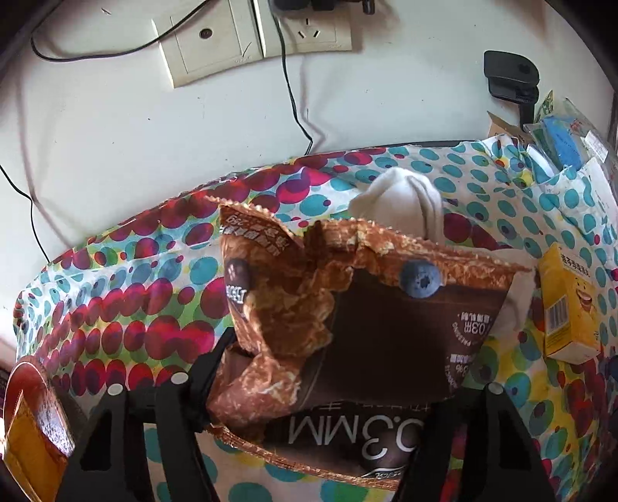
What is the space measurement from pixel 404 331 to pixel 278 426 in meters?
0.048

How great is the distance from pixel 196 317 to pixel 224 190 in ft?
0.399

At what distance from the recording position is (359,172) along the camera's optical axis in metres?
0.215

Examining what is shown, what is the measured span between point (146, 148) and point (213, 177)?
0.086 meters

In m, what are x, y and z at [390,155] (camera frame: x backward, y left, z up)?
(-0.232, -0.095, 0.124)

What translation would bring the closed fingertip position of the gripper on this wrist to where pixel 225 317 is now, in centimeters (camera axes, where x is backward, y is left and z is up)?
(-1.5, 5.1, 0.2)

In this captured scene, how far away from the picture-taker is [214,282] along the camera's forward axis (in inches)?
6.39

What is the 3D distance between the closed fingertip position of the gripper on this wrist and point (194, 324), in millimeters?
76

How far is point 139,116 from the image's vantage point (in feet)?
0.500

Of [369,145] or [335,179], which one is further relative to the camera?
[369,145]

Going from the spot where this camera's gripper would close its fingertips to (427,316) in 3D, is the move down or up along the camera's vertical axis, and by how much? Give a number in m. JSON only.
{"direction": "up", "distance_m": 0.020}

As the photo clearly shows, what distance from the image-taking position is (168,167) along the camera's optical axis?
0.684 feet

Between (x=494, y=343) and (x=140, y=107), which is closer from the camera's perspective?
(x=494, y=343)

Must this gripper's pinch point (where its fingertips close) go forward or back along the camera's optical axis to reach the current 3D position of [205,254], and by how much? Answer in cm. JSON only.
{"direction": "forward", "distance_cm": 4.8}

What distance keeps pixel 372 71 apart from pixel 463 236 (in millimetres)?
189

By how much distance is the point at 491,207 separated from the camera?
0.566ft

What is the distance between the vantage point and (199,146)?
0.204m

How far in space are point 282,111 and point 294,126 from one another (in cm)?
2.1

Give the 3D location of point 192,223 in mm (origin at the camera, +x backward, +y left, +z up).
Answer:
(-200, 104, 40)

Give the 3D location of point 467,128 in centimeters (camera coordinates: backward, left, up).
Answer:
(-24.5, -24.2, 20.5)

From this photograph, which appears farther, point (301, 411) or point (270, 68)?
point (270, 68)

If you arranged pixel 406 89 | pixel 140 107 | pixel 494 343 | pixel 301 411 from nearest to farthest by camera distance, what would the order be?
pixel 301 411 → pixel 494 343 → pixel 140 107 → pixel 406 89

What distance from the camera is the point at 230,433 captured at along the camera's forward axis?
62 mm

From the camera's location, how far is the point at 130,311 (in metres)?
0.155

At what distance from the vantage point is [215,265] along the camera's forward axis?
0.560 ft

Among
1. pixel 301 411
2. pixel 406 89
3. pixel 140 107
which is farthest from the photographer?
pixel 406 89

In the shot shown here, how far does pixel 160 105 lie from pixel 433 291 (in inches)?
9.97
